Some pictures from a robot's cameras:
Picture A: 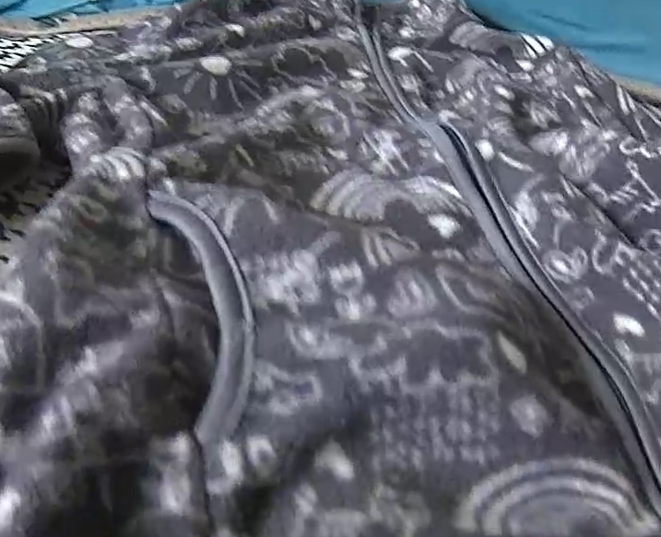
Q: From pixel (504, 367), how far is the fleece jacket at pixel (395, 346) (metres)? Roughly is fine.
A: Roughly 0.03m.
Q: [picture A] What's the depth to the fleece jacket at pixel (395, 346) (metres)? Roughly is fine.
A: Close to 0.17m.
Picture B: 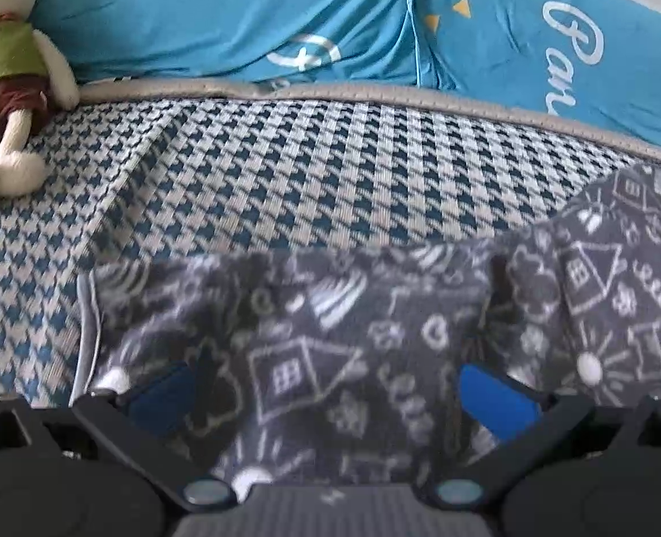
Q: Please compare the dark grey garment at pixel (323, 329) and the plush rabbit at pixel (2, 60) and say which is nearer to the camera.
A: The dark grey garment.
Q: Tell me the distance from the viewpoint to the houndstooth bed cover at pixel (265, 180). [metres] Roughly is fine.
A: Maybe 0.30m.
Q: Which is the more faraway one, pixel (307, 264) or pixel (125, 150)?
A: I think pixel (125, 150).
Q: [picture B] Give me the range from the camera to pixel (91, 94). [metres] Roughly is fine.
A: Its depth is about 0.37m.
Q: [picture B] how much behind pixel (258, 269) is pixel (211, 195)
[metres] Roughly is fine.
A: Looks like 0.07m.
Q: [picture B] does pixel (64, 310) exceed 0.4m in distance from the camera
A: no
